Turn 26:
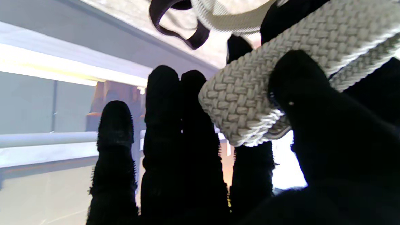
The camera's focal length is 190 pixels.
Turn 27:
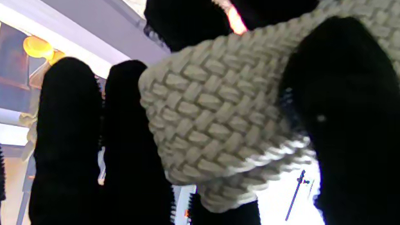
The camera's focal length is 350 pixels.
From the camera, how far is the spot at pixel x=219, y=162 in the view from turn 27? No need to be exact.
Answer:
Somewhere near 86 mm.
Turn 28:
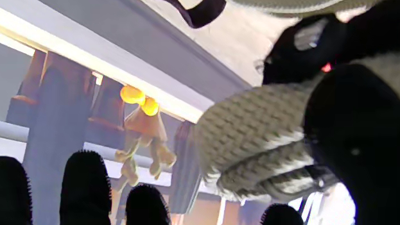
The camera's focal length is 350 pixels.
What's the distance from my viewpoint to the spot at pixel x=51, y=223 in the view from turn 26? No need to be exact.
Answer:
286 mm or so.
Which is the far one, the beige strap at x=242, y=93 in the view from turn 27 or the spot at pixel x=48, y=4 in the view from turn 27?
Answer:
The spot at pixel x=48, y=4 in the view from turn 27 lies farther out.
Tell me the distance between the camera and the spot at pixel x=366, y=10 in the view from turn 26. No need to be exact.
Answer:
Looks like 89 mm.
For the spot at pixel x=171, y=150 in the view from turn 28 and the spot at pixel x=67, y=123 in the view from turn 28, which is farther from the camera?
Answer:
The spot at pixel x=171, y=150 in the view from turn 28, by depth.
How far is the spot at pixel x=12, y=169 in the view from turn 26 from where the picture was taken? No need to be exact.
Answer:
The spot at pixel x=12, y=169 in the view from turn 26 sits about 251 mm away.
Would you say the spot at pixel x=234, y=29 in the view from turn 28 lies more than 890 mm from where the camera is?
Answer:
no
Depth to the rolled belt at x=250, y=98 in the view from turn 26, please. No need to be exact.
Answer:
It's about 82 mm away.
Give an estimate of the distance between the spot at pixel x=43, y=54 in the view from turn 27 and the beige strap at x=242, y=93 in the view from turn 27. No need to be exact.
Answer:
I'd say 452 mm.
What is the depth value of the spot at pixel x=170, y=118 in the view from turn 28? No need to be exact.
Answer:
It's 661 mm away.
